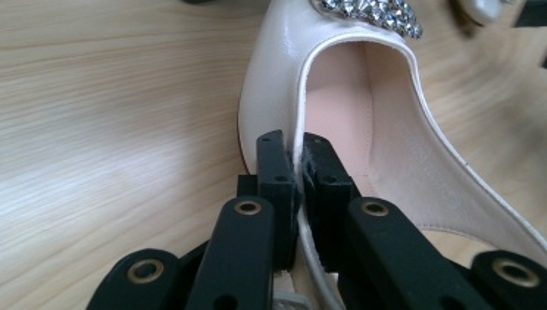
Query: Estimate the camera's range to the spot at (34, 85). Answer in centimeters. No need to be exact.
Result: about 14 centimeters
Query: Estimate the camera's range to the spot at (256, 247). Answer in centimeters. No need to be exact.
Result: about 6 centimeters
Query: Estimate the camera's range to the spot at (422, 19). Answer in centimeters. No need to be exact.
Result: about 32 centimeters
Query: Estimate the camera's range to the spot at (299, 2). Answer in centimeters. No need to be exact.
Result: about 13 centimeters
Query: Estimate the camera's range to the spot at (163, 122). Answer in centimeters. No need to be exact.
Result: about 17 centimeters
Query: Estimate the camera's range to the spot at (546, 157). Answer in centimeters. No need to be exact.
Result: about 35 centimeters
